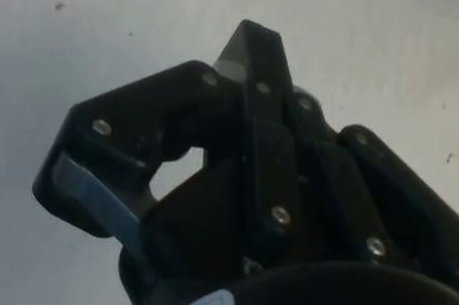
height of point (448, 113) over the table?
Point (448, 113) is 0 millimetres above the table.
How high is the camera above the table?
The camera is 355 millimetres above the table.
